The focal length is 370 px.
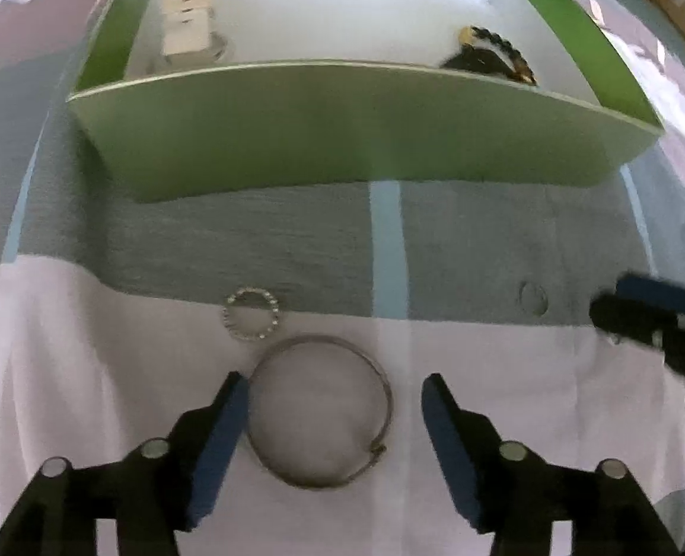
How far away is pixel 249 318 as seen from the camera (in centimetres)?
13.8

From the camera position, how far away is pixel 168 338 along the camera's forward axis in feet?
0.423

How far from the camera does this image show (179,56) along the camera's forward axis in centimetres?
11.0

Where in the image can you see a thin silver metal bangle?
[321,409]

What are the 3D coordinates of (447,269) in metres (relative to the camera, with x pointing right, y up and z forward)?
(0.047, 0.004, 0.160)

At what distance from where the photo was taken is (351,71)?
0.305 ft

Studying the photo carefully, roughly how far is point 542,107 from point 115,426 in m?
0.198

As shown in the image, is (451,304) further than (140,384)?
Yes

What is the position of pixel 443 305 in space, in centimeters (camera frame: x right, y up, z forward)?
(4.4, -1.2, 15.5)

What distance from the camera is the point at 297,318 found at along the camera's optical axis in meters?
0.141

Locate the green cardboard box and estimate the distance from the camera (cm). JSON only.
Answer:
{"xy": [363, 140], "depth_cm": 13.1}

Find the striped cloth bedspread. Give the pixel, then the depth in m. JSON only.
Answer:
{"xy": [36, 413], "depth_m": 0.091}

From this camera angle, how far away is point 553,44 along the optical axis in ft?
0.648

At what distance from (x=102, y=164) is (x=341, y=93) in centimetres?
11.6

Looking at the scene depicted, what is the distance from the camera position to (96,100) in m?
0.078

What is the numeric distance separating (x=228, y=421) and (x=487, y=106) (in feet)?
0.446

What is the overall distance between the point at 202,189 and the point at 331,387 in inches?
3.80

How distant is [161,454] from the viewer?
7.2cm

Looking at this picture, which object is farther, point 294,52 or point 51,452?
point 294,52
